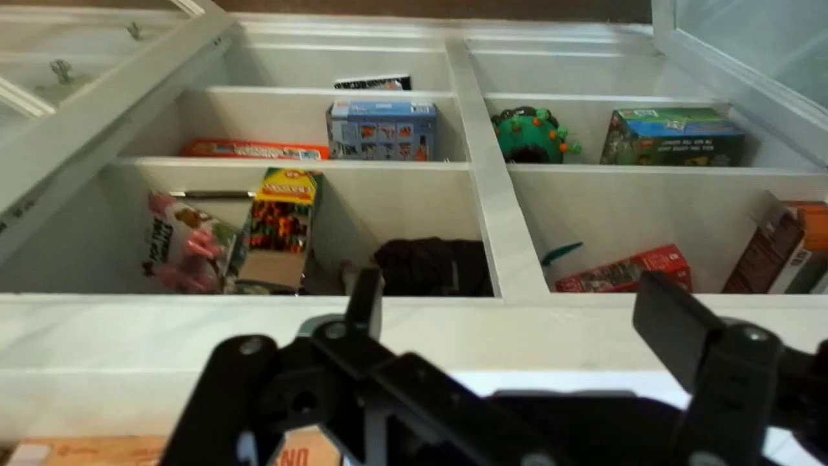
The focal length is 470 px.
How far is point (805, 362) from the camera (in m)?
0.112
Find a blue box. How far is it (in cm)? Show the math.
Pixel: (378, 130)
Edges: (327, 129), (435, 131)
Apparent span = sqrt((435 - 327)**2 + (131 - 129)**2) = 108 px
Actual span ~ 19.8 cm
Distance from the camera = focal length * actual span / apparent span = 470 * 19.8 / 108 = 86.2 cm
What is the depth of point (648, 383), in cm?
34.3
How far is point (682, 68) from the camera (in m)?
1.069
